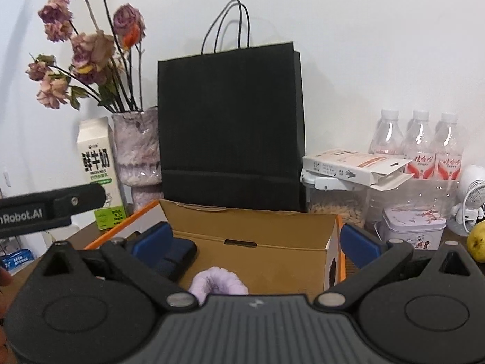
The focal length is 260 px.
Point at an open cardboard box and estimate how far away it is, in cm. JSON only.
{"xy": [256, 246], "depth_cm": 42.6}
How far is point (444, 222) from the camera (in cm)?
32.5
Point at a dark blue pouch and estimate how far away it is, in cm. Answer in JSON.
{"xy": [176, 256], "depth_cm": 35.4}
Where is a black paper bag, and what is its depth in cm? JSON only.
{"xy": [230, 131], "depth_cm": 40.2}
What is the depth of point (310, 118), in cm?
47.2
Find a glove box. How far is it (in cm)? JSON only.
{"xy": [354, 166], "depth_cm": 34.8}
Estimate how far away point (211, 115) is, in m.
0.406
